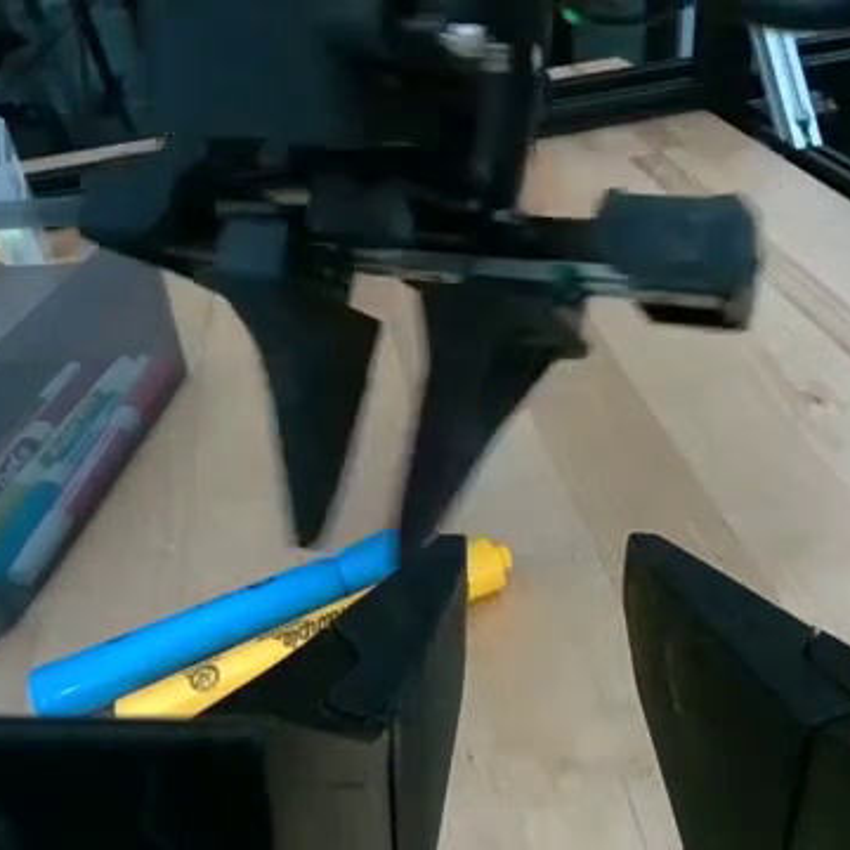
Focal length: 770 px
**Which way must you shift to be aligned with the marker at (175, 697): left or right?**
Left.

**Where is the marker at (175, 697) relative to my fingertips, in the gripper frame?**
Left: 95 mm, down: 85 mm, forward: 76 mm.

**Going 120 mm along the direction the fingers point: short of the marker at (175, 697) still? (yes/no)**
No.

